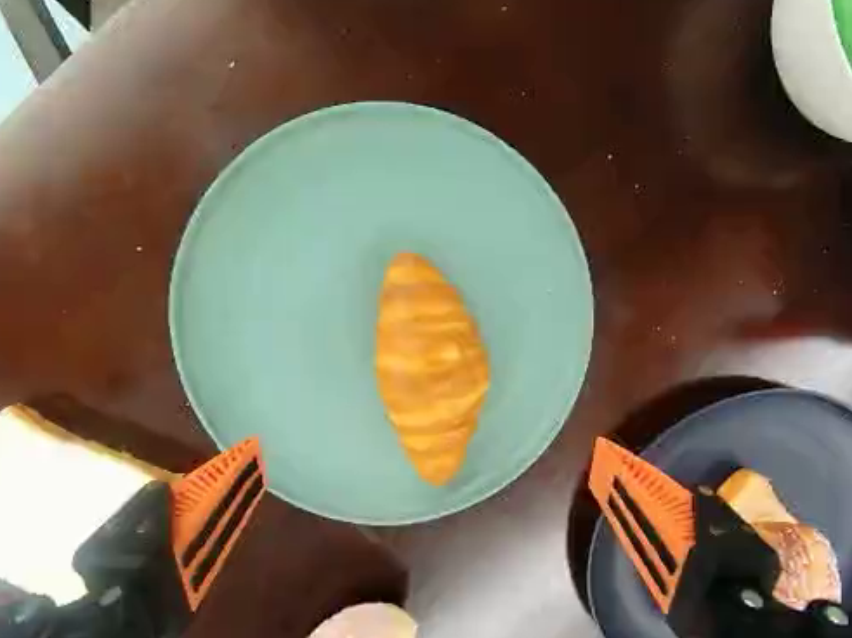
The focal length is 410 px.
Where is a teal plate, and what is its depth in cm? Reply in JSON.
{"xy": [275, 229], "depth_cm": 24.2}
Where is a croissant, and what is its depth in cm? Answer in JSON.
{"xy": [432, 370], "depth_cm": 23.0}
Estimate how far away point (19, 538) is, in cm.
25.3
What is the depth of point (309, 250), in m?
0.249
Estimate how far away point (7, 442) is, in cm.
24.2
